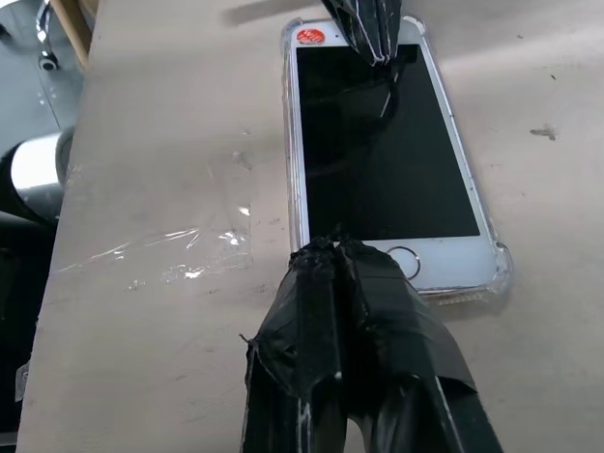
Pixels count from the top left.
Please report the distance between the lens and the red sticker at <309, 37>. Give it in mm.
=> approximately 156mm
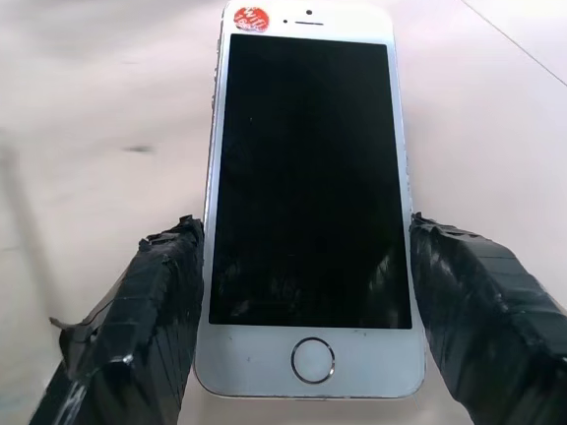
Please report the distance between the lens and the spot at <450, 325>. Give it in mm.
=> approximately 79mm
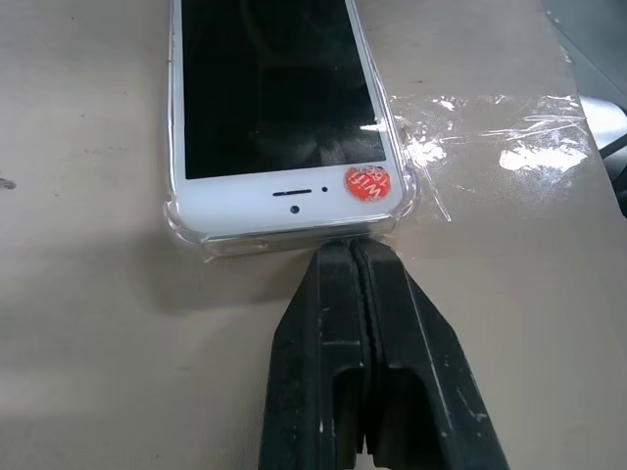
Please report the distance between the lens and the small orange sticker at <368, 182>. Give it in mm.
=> approximately 95mm
